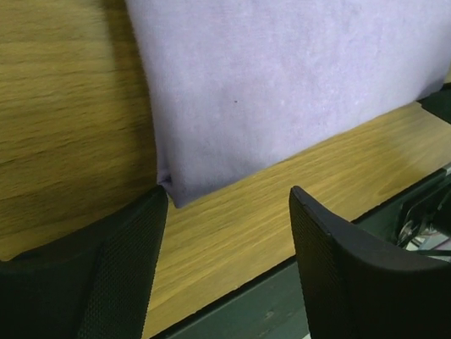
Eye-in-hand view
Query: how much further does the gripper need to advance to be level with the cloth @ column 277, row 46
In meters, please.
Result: 0.045 meters.
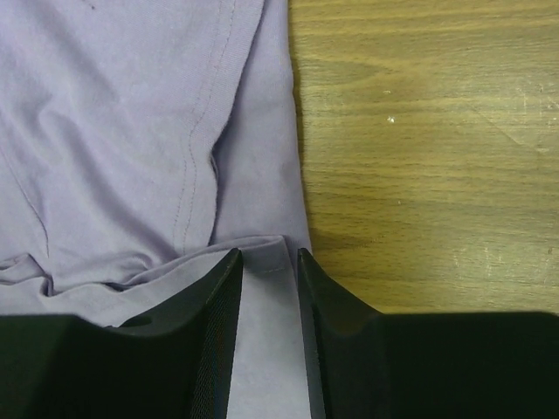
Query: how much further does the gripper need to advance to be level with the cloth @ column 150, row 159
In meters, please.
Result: 0.048 meters.
